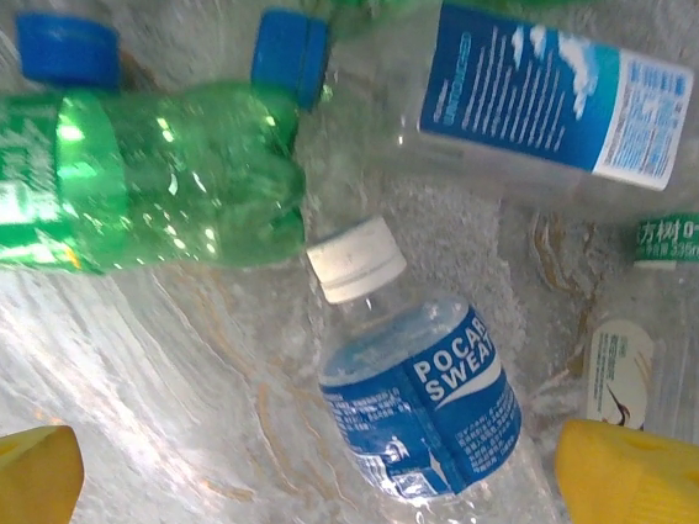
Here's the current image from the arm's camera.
### which direction does the green bottle near (116,178) need to be dragged to reach the Pocari Sweat bottle near (424,400), right or left?
right

### Up or down in the image: which way must the Pocari Sweat bottle near (424,400) move to reach the green bottle near (116,178)?
up

